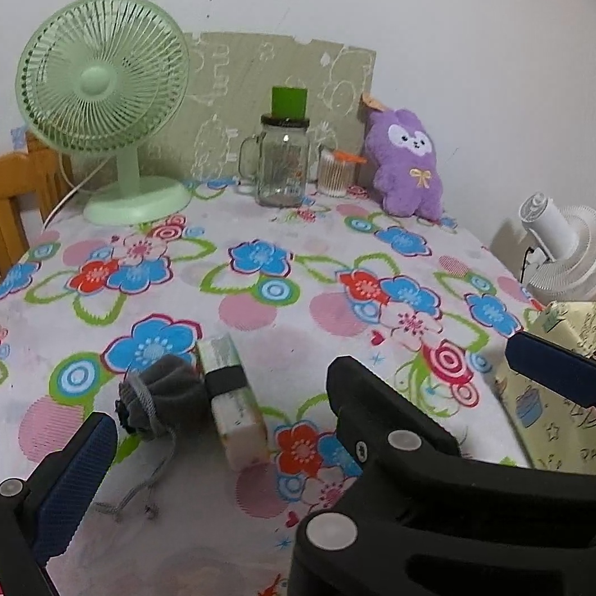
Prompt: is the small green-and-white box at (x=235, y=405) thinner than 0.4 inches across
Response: No.

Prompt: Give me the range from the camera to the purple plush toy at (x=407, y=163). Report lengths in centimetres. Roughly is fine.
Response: 49 centimetres.

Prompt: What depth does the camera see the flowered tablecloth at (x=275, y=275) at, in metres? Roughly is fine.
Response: 0.37 metres.

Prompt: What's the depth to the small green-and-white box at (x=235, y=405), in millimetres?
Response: 180 millimetres.

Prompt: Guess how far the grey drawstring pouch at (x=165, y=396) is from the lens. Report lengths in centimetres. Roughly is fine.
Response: 20 centimetres.

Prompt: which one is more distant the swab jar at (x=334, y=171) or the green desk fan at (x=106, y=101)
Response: The swab jar.

